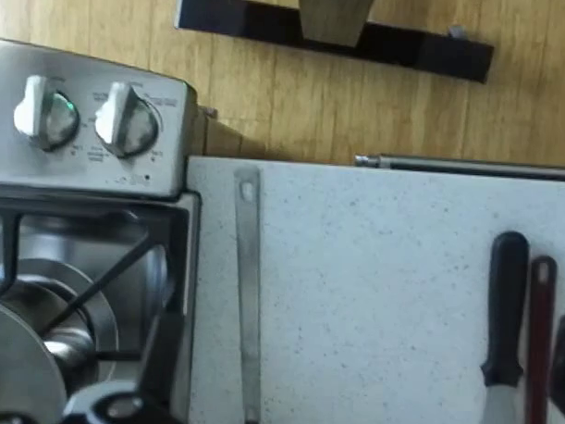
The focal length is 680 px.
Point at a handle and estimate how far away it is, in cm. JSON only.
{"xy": [512, 250], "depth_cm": 56.8}
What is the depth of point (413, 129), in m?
1.604
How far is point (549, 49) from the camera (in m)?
1.553
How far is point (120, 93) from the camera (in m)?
0.564
